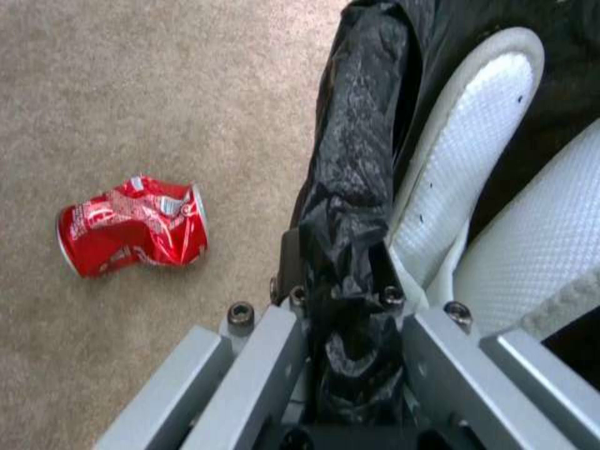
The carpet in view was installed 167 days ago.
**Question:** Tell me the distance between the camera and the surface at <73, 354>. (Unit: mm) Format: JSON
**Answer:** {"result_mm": 291}

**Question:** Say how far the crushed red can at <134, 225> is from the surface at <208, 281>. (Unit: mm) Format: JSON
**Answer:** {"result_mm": 86}

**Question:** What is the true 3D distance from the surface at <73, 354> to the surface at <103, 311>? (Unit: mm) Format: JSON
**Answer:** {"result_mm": 37}

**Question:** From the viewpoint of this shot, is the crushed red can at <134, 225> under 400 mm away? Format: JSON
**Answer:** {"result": true}

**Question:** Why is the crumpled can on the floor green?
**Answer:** It is red, not green.

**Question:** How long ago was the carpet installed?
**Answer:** The carpet was installed 167 days ago.

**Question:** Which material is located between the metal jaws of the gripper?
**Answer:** Black plastic is located between the jaws of the gripper.

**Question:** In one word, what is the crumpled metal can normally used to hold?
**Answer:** Beverages

